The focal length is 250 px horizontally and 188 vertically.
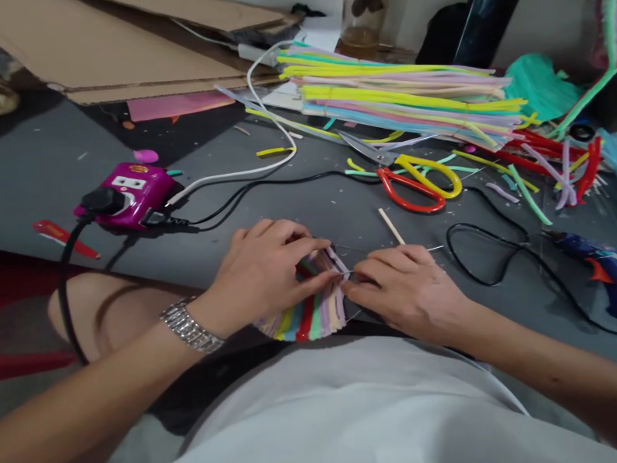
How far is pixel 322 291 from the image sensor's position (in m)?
0.275

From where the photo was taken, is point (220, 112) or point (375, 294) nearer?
point (375, 294)

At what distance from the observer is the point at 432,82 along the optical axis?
0.353 metres

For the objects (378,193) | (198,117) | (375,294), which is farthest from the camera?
(198,117)

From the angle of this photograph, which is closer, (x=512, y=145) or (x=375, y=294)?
(x=375, y=294)

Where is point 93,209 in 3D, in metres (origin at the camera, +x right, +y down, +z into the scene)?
(-0.214, -0.029, 0.284)

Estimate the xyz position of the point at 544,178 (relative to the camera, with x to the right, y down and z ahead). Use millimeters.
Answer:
(354, -105, 345)

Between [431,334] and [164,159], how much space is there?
41.0 cm

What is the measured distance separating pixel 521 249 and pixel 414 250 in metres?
0.179

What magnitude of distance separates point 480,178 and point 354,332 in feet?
1.091

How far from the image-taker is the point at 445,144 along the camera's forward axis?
0.369m

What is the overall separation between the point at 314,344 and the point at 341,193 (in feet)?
0.812

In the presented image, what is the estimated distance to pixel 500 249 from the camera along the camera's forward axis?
291mm

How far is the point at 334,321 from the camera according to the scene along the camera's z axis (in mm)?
257

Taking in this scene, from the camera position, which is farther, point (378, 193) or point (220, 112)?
point (220, 112)

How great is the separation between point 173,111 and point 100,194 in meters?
0.216

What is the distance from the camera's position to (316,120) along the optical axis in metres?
0.394

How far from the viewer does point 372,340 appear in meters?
0.288

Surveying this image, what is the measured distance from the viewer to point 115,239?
317mm

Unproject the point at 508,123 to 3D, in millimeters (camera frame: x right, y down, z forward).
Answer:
(274, -196, 323)

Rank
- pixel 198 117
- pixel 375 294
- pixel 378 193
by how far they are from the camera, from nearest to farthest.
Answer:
1. pixel 375 294
2. pixel 378 193
3. pixel 198 117

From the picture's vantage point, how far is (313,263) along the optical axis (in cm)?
28.9

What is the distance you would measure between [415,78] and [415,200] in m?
0.239
